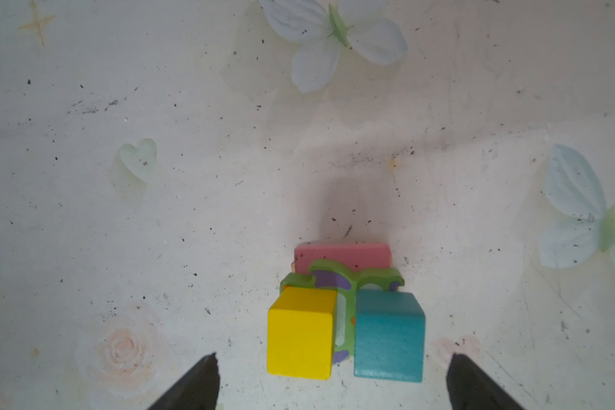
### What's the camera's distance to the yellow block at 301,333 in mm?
119

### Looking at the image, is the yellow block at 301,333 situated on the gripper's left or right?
left

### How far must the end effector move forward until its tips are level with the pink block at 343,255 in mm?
75

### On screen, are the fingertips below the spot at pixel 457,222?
yes

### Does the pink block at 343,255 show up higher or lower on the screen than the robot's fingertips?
higher

